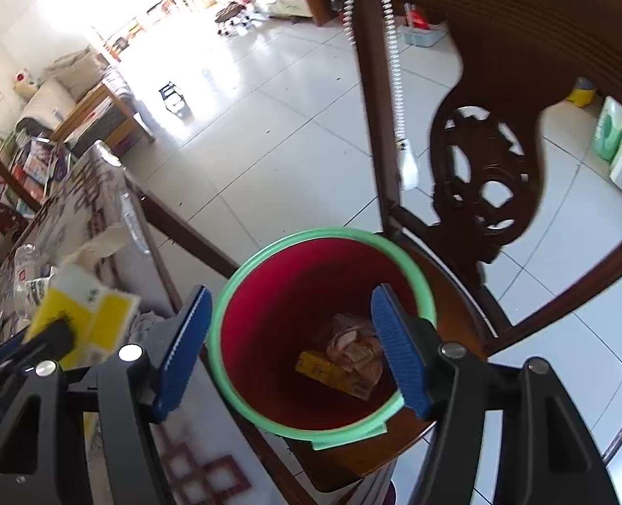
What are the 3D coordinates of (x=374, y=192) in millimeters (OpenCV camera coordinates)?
(245, -226, 1175)

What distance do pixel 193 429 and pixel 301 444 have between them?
32.5cm

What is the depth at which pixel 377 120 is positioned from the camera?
40.0 cm

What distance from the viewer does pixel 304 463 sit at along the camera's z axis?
1.532ft

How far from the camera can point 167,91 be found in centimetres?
203.9

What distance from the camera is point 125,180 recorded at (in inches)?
19.86

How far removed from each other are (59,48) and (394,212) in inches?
152.67

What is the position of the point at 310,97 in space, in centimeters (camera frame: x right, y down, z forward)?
(0.3, -84.3, 156.2)

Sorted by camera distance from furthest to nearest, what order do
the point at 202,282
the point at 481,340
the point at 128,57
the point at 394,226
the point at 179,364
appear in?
the point at 128,57, the point at 202,282, the point at 394,226, the point at 481,340, the point at 179,364

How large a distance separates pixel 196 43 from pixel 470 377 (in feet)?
12.28

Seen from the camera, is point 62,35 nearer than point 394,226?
No

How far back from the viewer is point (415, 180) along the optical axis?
524 mm

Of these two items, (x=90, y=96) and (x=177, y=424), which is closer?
(x=177, y=424)

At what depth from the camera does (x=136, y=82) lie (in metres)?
2.78

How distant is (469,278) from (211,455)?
418 millimetres

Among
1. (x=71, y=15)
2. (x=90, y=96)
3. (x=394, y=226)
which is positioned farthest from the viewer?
(x=71, y=15)

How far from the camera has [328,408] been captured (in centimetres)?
42.8

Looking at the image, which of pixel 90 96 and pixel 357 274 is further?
pixel 90 96

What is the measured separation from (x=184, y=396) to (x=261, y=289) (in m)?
0.18

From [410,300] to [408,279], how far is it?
0.084 ft

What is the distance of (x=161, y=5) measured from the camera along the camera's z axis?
3.37m

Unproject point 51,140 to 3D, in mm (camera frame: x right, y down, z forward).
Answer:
(-1729, -677, 1444)

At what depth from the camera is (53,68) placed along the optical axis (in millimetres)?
2074
